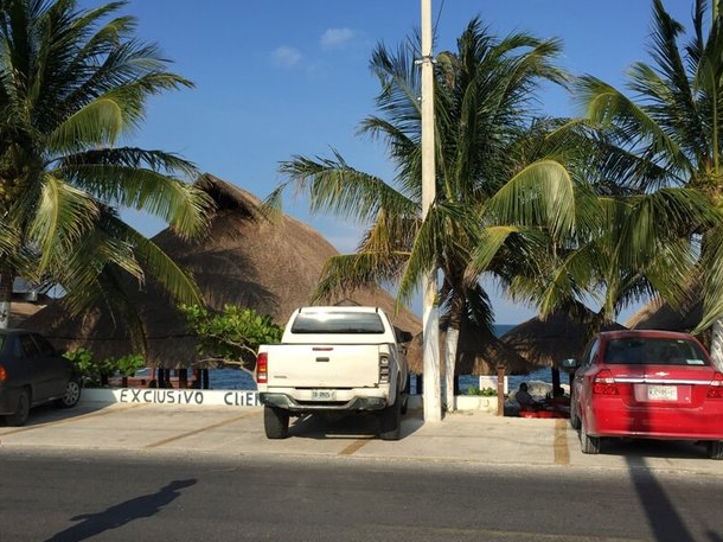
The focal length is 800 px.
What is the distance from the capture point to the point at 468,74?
581 inches

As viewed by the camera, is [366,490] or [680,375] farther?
[680,375]

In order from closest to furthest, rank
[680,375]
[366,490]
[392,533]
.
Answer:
[392,533] < [366,490] < [680,375]

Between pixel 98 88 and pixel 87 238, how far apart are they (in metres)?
3.56

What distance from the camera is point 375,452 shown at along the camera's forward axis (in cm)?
1054

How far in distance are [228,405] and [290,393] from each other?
5.52 meters

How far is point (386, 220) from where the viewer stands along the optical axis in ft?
48.5

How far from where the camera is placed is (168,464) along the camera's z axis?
972 cm

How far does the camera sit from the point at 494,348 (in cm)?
1754

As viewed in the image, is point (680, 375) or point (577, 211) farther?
point (577, 211)

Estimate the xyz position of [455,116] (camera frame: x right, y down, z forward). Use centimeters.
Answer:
(179, -293, 1522)

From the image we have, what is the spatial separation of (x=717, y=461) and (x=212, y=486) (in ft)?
20.4

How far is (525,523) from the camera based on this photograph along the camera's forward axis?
680cm

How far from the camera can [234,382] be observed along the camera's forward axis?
40.2 metres

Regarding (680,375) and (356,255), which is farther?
(356,255)

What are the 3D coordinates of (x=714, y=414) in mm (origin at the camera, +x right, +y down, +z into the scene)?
(4199, 1708, 9530)

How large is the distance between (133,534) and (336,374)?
463 cm

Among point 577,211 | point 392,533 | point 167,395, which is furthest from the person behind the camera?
point 167,395

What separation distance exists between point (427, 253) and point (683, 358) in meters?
3.93

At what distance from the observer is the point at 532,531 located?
21.4 feet

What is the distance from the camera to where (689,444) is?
11.4 m

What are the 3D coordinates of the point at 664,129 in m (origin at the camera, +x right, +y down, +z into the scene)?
(5.42, -2.53, 14.35)

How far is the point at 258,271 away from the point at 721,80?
36.7 feet
